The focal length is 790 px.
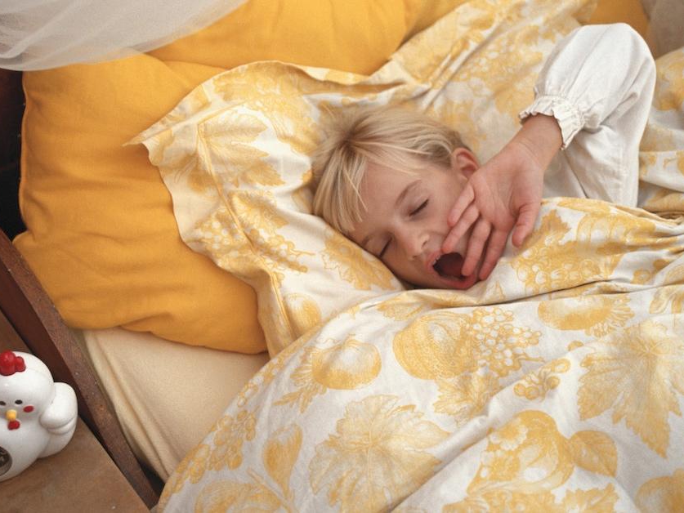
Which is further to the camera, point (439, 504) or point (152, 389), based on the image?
point (152, 389)

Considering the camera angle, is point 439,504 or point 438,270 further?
point 438,270

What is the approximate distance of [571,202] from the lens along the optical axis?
1045mm

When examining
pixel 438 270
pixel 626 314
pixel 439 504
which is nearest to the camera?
pixel 439 504

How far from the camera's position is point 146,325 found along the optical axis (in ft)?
3.36

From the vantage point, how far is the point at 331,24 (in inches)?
46.3

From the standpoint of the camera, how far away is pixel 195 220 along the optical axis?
3.43 feet

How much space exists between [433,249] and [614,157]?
28 centimetres

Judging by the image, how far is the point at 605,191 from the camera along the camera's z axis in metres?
1.10

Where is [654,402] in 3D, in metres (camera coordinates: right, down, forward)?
(0.31, 0.15, 0.82)

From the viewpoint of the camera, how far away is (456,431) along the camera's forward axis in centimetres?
84

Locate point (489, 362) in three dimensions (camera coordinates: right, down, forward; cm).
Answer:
(17, 12, 91)

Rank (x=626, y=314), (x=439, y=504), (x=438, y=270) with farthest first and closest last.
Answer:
(x=438, y=270) → (x=626, y=314) → (x=439, y=504)

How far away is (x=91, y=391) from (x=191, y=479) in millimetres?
159

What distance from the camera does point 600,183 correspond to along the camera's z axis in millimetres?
1107

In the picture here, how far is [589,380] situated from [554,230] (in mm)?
233

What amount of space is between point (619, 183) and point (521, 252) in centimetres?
19

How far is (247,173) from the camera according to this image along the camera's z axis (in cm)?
105

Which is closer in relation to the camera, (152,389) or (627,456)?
(627,456)

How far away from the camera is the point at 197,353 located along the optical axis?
3.47 ft

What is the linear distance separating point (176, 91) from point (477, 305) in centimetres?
49

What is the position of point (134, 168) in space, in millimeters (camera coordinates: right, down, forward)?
(-276, -117, 1031)

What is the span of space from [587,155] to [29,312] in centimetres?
78
